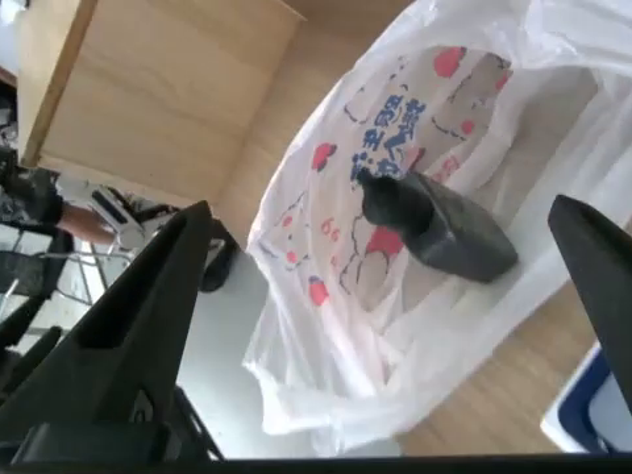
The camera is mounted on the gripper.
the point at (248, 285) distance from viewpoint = 68.0 inches
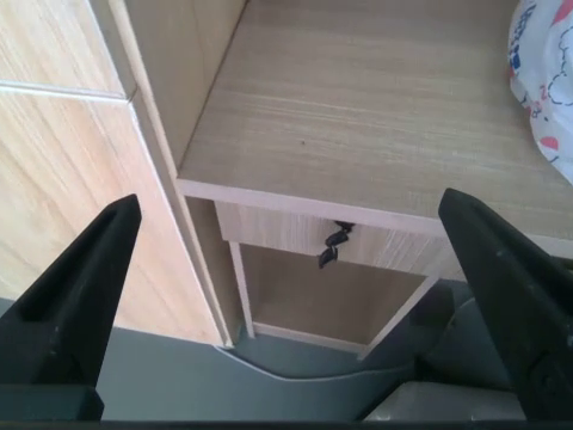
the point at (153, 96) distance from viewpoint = 12.0 inches
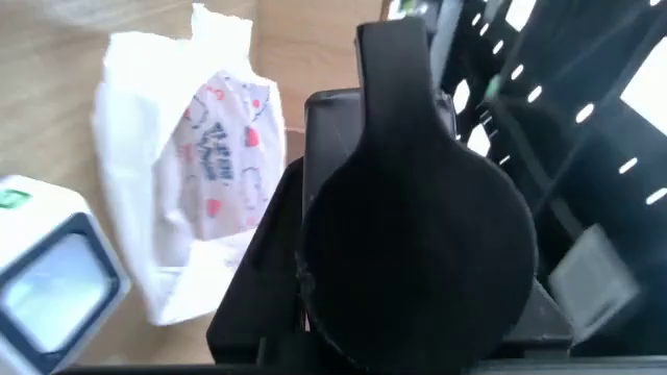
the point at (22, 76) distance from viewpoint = 9.9 inches
